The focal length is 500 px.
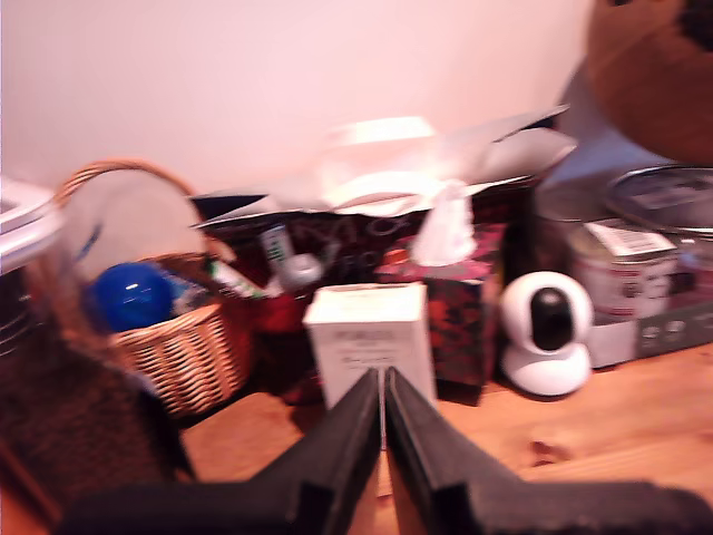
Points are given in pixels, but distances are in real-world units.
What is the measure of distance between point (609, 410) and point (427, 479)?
483 millimetres

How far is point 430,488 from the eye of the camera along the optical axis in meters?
0.075

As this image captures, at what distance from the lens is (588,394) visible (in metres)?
0.514

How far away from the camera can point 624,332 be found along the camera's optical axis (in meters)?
0.528

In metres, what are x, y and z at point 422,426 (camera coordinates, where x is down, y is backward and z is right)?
(0.031, -0.097, 0.012)

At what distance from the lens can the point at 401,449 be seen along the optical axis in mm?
97

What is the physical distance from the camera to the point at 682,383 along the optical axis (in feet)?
1.645

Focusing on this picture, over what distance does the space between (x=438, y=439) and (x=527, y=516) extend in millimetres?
40

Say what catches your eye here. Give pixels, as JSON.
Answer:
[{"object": "tissue box", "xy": [450, 302]}]

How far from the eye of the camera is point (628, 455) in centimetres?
44.1

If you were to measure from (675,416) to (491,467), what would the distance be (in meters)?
0.483

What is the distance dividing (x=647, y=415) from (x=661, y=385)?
49 millimetres

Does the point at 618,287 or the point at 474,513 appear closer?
the point at 474,513

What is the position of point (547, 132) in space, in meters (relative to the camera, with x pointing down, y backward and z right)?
(-0.132, -0.502, 0.185)

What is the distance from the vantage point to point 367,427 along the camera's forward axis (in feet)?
0.330

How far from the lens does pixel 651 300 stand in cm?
52.0
